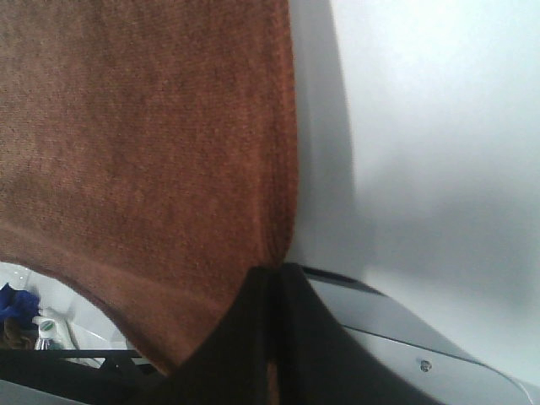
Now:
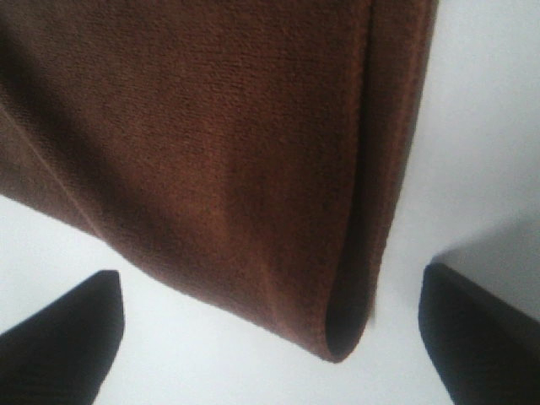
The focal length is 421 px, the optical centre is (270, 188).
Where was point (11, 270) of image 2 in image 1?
out of view
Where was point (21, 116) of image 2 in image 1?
out of view
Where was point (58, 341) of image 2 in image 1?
on the gripper
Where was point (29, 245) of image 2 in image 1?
out of view
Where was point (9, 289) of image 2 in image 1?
out of view
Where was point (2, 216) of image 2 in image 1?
out of view
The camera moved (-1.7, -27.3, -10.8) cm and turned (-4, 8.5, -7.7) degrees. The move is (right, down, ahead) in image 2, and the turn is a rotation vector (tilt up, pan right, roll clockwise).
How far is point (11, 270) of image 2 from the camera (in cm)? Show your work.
In image 1: out of view, so can't triangulate
Depth by eye ≈ 25.5 cm
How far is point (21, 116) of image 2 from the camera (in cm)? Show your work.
In image 1: out of view, so can't triangulate
Depth by eye ≈ 16.7 cm
